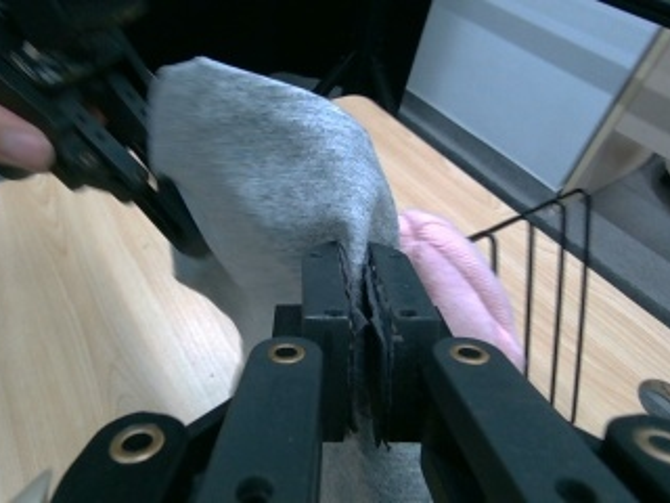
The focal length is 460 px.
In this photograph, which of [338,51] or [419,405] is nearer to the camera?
[419,405]

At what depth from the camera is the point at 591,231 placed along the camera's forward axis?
4.926 ft

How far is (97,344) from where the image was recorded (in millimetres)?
368

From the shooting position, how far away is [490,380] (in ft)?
0.21

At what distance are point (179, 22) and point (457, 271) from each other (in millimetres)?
1460

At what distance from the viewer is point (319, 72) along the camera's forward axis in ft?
5.79

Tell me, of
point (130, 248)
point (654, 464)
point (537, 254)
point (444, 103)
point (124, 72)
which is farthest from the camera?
point (444, 103)

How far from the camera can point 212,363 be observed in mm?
371

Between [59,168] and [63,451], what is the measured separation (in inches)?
8.79

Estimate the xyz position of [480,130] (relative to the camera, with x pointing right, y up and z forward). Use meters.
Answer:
(0.521, 0.432, 1.656)

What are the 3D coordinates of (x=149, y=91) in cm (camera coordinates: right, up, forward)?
(-9.1, 7.9, 22.0)

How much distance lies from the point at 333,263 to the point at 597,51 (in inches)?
57.97

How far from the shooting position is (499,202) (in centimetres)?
57.1

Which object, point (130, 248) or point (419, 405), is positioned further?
point (130, 248)

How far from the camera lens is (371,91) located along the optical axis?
5.162 ft

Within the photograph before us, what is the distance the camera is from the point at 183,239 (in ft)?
0.69

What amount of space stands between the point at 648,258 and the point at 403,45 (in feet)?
3.35
